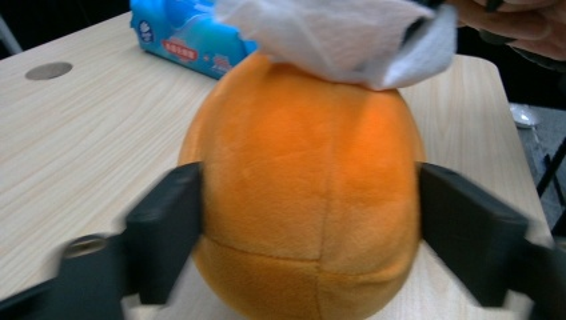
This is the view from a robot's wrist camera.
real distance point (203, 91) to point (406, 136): 268 mm
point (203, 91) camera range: 314 mm
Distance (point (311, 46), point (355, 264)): 57 mm
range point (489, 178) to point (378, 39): 197 mm
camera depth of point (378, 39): 86 mm
